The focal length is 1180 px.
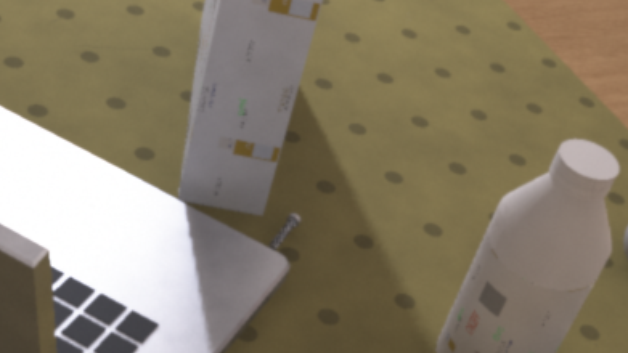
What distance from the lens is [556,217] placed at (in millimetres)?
559

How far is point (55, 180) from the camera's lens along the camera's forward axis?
65.8 centimetres

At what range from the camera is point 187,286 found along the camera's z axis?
618 mm

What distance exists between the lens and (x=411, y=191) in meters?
0.748

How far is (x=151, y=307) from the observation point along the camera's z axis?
1.969ft

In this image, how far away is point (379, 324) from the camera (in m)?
0.647

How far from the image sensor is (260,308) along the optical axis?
630 mm

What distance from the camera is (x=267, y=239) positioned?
68.0 cm

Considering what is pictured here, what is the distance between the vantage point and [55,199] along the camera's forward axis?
0.645 meters
